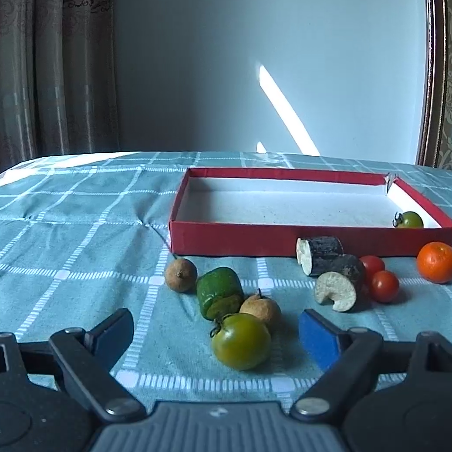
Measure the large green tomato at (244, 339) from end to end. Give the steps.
Physical span ≈ 3.4 cm
Edge pixels: (226, 366), (259, 318)
Span in the image = √((259 - 226)² + (366 - 318)²) = 58 px
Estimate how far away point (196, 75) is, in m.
1.151
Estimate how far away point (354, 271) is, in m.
0.230
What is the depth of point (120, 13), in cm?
108.5
